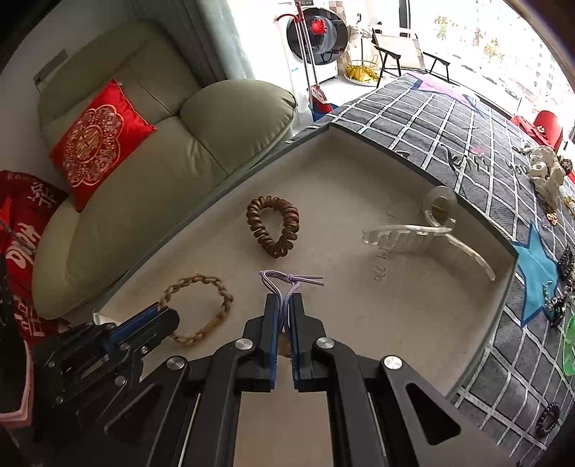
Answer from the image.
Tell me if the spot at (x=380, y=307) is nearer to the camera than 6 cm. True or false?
False
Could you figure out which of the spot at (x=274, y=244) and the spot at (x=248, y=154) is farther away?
The spot at (x=248, y=154)
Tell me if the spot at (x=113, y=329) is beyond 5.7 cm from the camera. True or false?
True
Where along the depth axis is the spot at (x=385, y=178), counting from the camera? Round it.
~17 cm
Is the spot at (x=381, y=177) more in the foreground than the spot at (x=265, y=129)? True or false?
True
